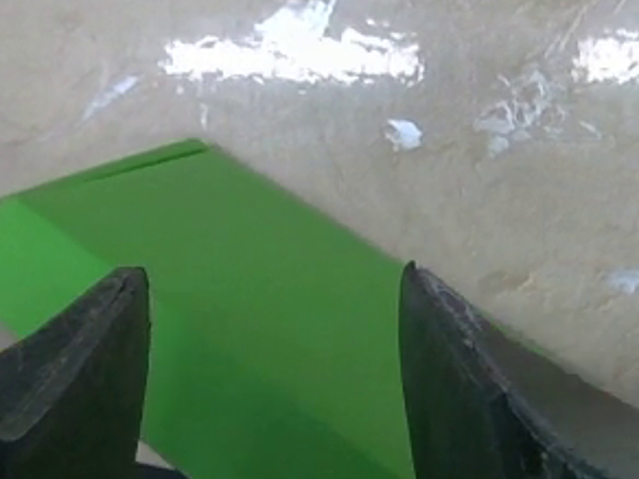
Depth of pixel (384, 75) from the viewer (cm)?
about 24.7cm
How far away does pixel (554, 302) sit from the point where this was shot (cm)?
about 23.2cm
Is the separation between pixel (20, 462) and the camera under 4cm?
no
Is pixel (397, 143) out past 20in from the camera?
no
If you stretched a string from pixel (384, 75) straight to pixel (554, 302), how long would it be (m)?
about 0.079m
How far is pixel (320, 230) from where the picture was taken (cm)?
about 24.1cm
